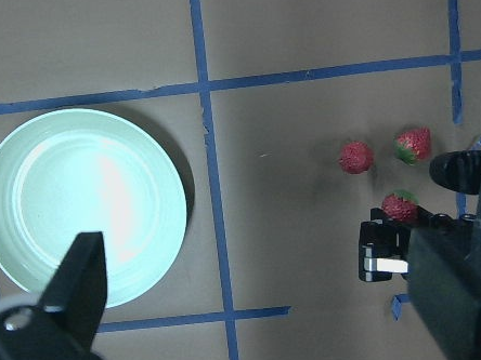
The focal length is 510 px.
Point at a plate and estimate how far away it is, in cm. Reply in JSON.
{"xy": [77, 171], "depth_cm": 49.3}
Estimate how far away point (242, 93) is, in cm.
48.5
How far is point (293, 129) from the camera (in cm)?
48.9
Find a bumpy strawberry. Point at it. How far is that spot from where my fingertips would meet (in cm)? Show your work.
Where the fingertips would meet: at (256, 244), depth ≈ 15.9 cm
Bumpy strawberry: at (412, 144), depth ≈ 46.2 cm
Ahead = object depth − fingertip depth = 46.2 − 15.9 = 30.3 cm
Right of the fingertips ≈ 16.4 cm
Down from the fingertips ≈ -1.8 cm
Straight-line distance = √(ahead² + right² + down²) = √(30.3² + 16.4² + (-1.8)²) = 34.5 cm
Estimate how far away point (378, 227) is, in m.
0.41
